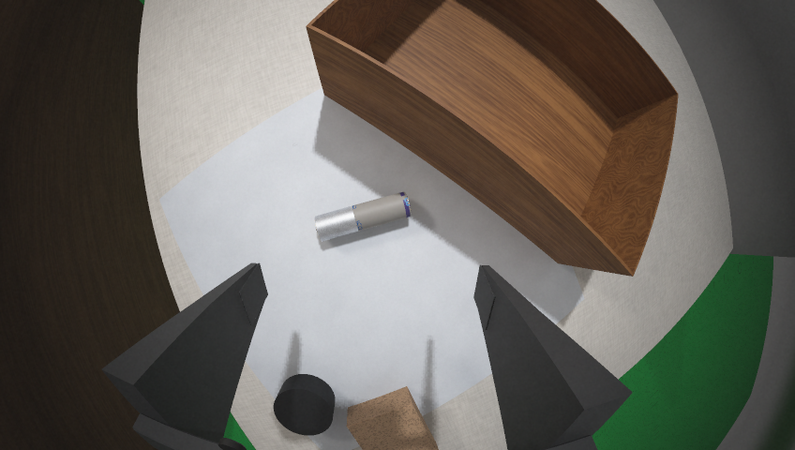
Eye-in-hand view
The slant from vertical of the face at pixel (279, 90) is 90°.
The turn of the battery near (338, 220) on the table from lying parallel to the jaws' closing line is 16°.
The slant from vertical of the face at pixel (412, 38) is 90°.
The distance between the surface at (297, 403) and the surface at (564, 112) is 336 mm.
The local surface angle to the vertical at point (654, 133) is 0°.
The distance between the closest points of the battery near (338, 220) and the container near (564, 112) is 30 mm.
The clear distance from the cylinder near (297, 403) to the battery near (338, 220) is 109 mm.
